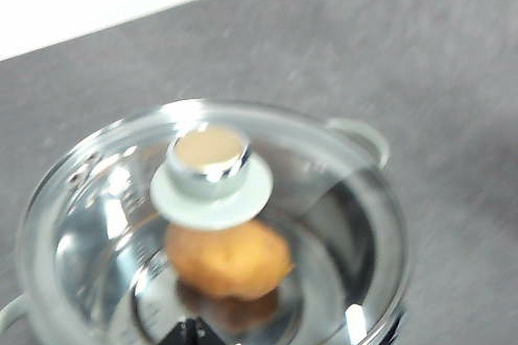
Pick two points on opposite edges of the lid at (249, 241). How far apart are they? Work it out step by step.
Physical size ≈ 24.1 cm
Edges: (20, 233), (405, 248)
Size in the image = sqrt((405 - 20)^2 + (248 - 233)^2) = 385 px
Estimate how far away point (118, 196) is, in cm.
37.4
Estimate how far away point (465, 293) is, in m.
0.410
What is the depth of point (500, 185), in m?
0.478
